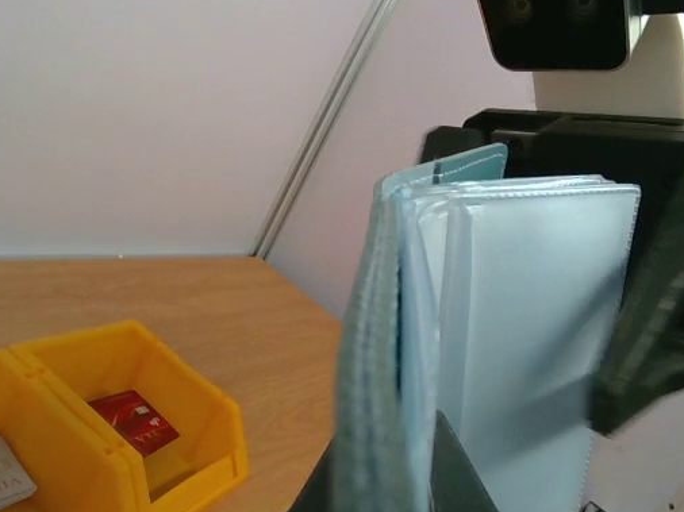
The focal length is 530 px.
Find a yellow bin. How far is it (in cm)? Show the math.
Location: (89, 364)
Opposite edges: (93, 330), (208, 504)
Apparent span = √((208 - 93)² + (504 - 330)²) = 209 px
True span ≈ 17.8 cm
Depth = focal length × true span / apparent span = 530 × 17.8 / 209 = 45.1 cm
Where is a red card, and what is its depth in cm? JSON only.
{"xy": [131, 416], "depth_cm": 46.1}
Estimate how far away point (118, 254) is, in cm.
79.1
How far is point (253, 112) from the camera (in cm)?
86.1
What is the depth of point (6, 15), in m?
0.525
